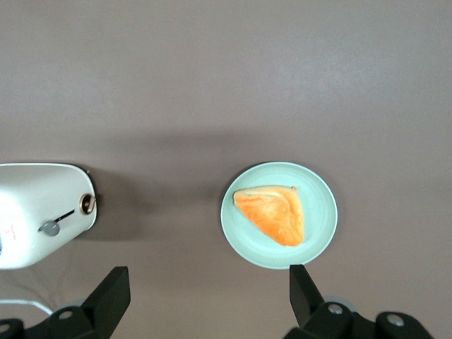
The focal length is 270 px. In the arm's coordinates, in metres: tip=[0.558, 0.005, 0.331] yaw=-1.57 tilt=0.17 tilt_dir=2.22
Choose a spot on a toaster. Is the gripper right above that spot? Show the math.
Toaster: pixel (35, 211)
Going straight down, the gripper lands at: (250, 156)
Gap right in the image ≈ -0.299 m
Gap up in the image ≈ -0.055 m
Image right, in the arm's axes = (cos(yaw), sin(yaw)) = (cos(-1.57), sin(-1.57)) = (0.001, -1.000)
Image up, in the arm's axes = (-sin(yaw), cos(yaw)) = (1.000, 0.001)
Move = gap right × image right + gap up × image up = -0.299 × (0.001, -1.000) + (-0.055) × (1.000, 0.001) = (-0.055, 0.299) m
Target = tip + move = (0.558, 0.005) + (-0.055, 0.299) = (0.503, 0.304) m
Distance to move = √((-0.055)² + 0.299²) = 0.304 m
Lined up (within 0.02 m)? 0.304 ≥ 0.02, so no
